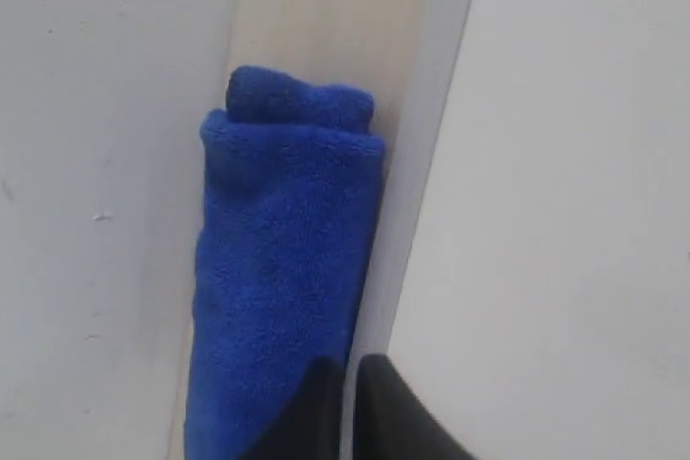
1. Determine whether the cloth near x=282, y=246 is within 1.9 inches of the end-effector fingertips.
no
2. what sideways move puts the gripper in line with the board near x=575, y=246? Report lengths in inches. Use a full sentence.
The left/right displacement of the board near x=575, y=246 relative to the tool tip is 2.4 inches to the right.
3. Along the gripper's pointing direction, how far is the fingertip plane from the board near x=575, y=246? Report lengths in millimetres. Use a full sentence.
Only counting the approach direction, the board near x=575, y=246 is forward of the fingertip plane by 60 millimetres.
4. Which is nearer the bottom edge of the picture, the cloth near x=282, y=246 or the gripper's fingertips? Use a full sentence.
The gripper's fingertips are nearer the bottom of the picture than the cloth near x=282, y=246.
